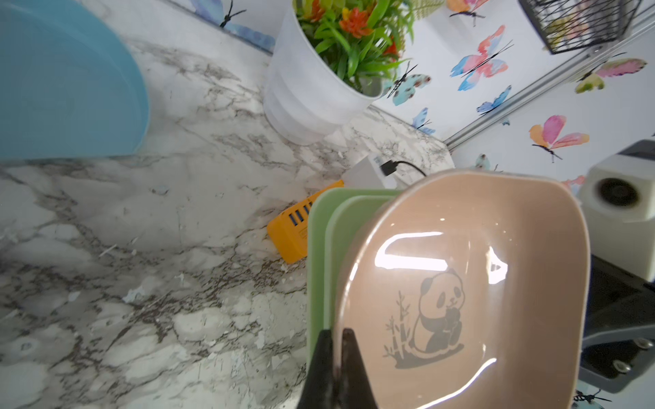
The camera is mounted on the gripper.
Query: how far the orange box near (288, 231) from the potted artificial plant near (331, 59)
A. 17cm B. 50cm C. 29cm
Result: A.
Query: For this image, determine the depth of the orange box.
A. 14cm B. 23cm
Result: B.
